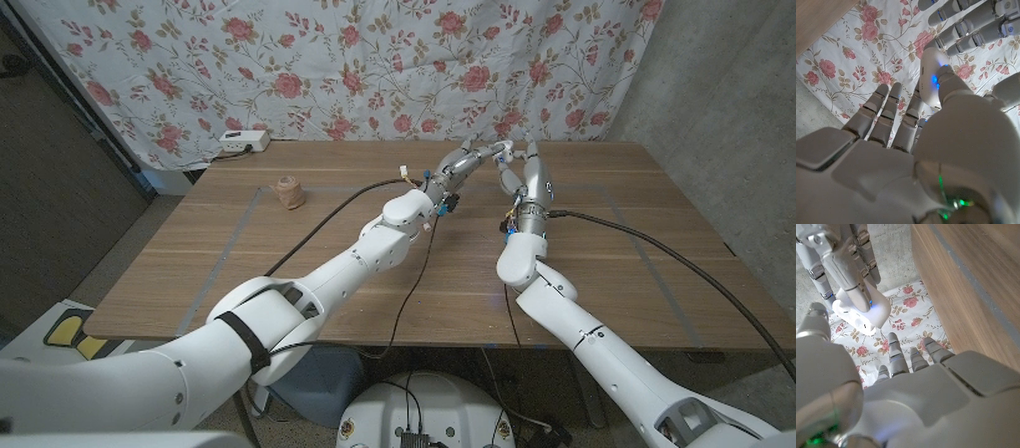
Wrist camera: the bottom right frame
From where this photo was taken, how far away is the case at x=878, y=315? 5.8 inches
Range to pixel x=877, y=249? 26.3 inches
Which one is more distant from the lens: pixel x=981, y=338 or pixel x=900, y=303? pixel x=900, y=303
